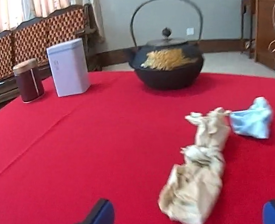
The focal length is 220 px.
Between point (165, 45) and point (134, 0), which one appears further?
point (134, 0)

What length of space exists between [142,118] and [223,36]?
2.561 metres

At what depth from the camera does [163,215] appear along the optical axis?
17.1cm

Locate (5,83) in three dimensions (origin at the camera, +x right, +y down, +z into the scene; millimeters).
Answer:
(-1505, -367, 2111)

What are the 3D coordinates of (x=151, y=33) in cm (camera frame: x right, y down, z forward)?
(13.1, -93.5, 248.1)

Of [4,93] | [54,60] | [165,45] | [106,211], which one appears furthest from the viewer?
[4,93]

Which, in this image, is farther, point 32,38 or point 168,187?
point 32,38

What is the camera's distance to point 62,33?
226.8 cm

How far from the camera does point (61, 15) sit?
2.215 m

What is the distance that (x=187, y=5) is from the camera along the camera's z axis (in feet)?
7.581

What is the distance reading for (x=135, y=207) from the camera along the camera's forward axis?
7.34 inches

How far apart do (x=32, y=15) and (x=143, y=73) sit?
2.564 meters

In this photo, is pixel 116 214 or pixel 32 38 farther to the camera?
pixel 32 38

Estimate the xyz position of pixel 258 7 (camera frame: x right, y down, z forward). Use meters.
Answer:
(1.152, -1.128, 1.788)

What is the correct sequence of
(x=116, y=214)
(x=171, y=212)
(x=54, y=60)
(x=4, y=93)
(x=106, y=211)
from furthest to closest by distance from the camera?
(x=4, y=93) → (x=54, y=60) → (x=116, y=214) → (x=171, y=212) → (x=106, y=211)

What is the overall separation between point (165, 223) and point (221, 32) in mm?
2715

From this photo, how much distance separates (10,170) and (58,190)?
115 mm

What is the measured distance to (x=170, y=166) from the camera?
0.228 m

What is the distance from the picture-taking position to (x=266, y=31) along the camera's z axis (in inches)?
68.71

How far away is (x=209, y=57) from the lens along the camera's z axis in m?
2.386

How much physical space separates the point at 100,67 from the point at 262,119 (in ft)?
8.160

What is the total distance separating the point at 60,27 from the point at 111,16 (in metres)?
0.608

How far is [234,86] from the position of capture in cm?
40.8
